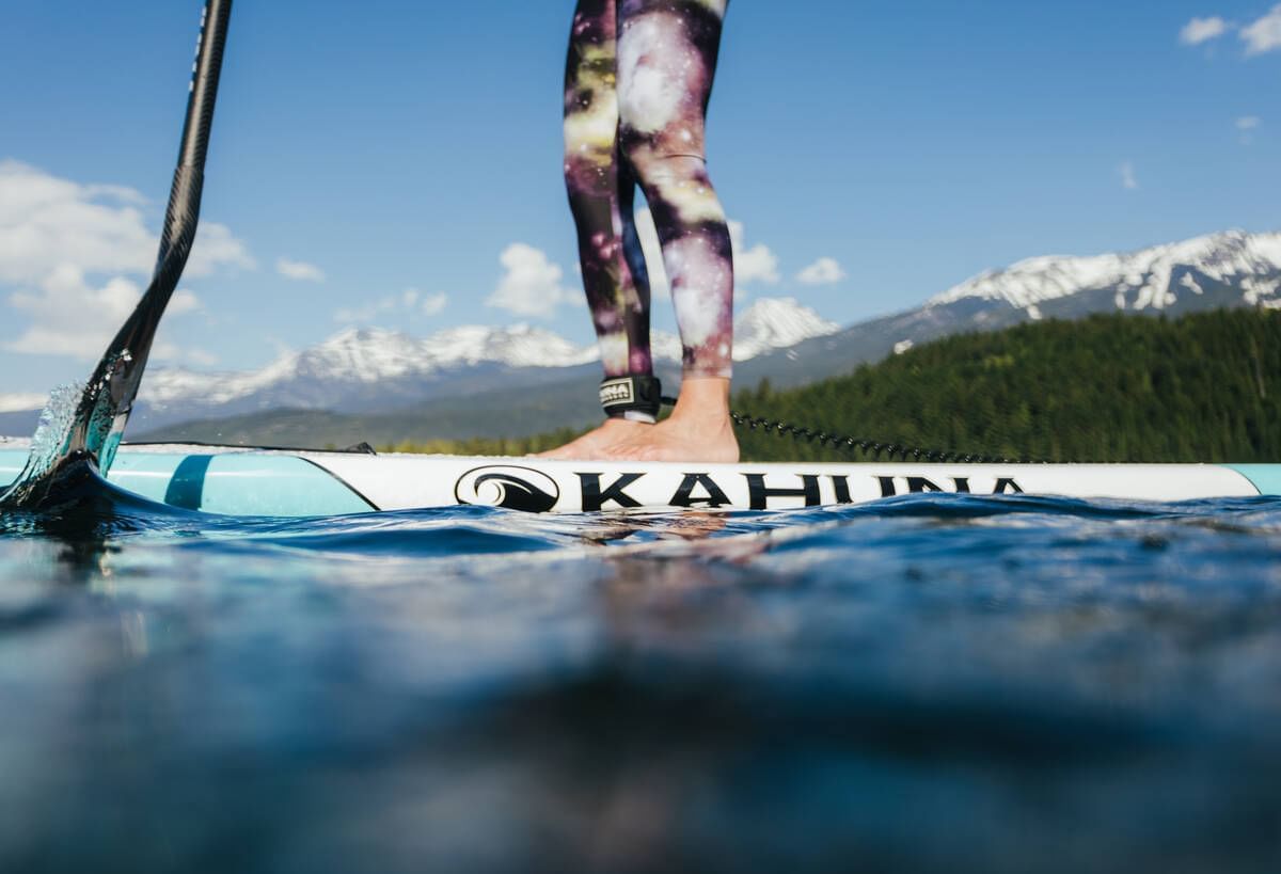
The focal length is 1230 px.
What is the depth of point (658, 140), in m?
1.62
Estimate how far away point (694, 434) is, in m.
1.60
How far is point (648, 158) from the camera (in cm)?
163.1
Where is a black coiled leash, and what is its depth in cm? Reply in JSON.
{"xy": [863, 442], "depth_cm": 192.5}
